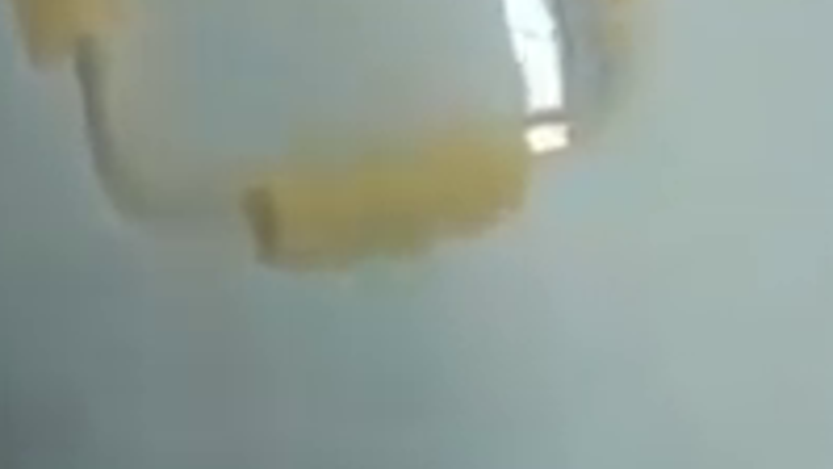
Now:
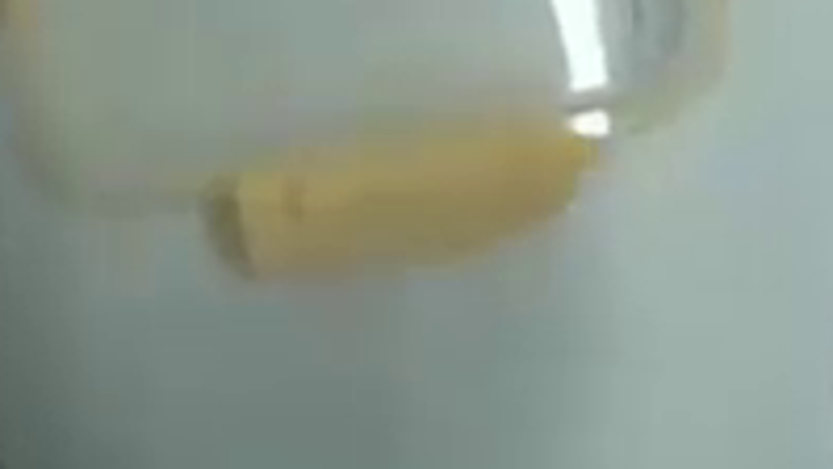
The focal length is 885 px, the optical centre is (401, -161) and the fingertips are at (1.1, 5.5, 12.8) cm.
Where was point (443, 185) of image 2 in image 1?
[424, 190]
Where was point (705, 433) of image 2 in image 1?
[644, 397]
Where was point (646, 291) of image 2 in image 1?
[584, 275]
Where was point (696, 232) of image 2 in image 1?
[622, 228]
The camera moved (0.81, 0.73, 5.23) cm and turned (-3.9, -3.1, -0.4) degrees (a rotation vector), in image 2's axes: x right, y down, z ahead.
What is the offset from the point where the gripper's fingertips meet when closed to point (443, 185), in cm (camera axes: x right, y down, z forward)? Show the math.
In image 1: (424, 190)
Lens distortion: too large to triangulate
Depth: about 15.4 cm
Right of the camera: about 0.8 cm
Down from the camera: about 6.4 cm
From the fingertips = (right, down, depth) - fingertips = (0.8, 6.4, 15.4) - (1.1, 5.5, 12.8) = (-0.3, 0.9, 2.6) cm
Would closing now pinch that exact spot? no
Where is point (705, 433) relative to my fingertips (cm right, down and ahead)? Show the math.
In image 1: (644, 397)
Lens distortion: too large to triangulate
Depth: about 15.0 cm
Right of the camera: about 6.5 cm
Down from the camera: about 12.7 cm
From the fingertips = (right, down, depth) - fingertips = (6.5, 12.7, 15.0) - (1.1, 5.5, 12.8) = (5.4, 7.2, 2.2) cm
Would closing now pinch that exact spot? no
